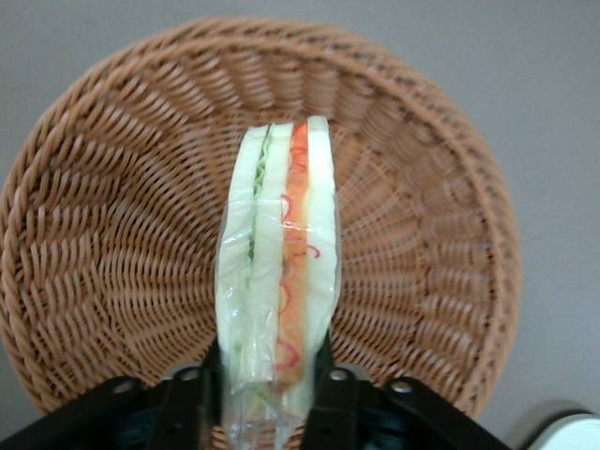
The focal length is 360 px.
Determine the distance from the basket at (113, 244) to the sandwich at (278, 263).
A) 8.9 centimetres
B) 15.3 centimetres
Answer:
B) 15.3 centimetres
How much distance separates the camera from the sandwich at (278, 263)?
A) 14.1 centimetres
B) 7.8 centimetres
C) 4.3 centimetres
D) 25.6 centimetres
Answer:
A) 14.1 centimetres
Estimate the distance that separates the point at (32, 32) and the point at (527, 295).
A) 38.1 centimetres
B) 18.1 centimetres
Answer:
A) 38.1 centimetres
